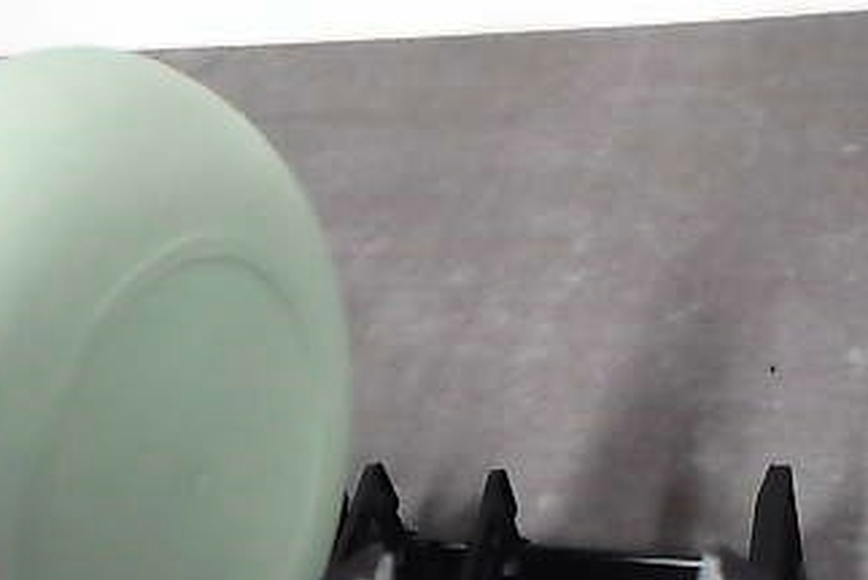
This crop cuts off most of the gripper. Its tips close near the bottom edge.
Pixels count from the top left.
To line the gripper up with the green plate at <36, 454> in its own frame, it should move 12 cm to the left and 5 cm down.
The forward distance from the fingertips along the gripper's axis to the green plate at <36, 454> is 14 cm.
